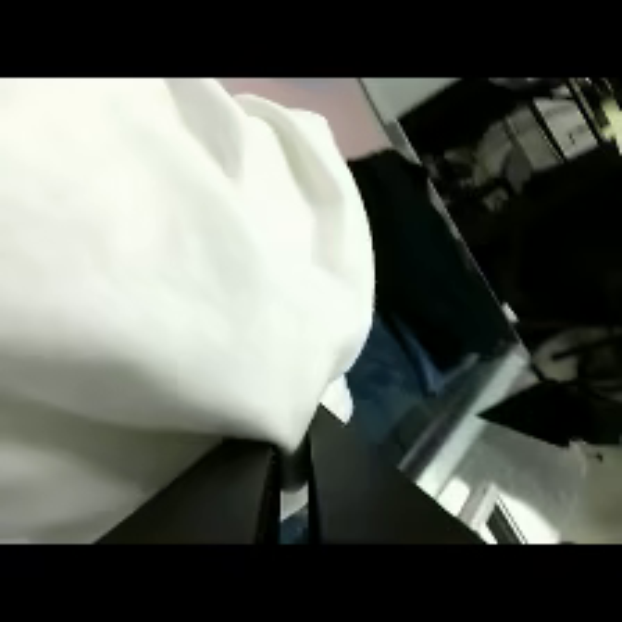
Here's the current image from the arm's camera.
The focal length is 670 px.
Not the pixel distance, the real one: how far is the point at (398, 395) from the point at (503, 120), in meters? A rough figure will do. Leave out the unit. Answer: 2.29
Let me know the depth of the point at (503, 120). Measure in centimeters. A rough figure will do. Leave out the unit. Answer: 284
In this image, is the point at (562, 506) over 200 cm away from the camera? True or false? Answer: False
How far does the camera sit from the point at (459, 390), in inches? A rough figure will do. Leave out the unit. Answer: 40
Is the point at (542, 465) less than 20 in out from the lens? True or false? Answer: False
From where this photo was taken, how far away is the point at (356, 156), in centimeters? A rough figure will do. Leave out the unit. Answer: 105
